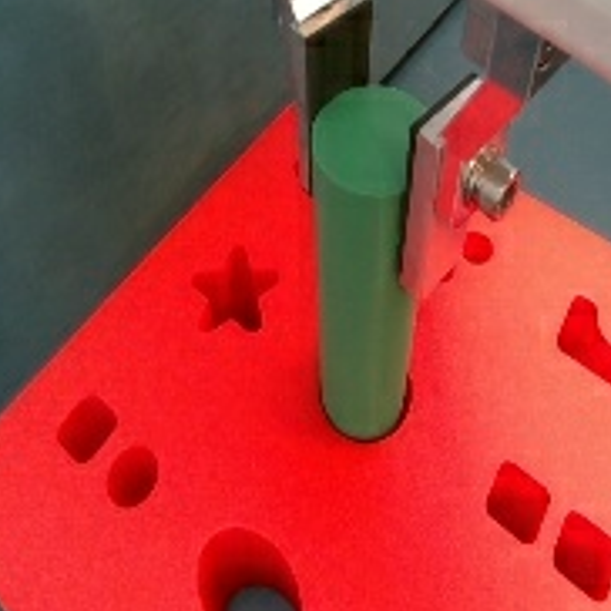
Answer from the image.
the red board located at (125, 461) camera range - 197 mm
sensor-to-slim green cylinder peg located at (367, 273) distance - 138 mm
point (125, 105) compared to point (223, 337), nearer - point (223, 337)
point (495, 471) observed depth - 182 mm
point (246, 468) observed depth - 190 mm
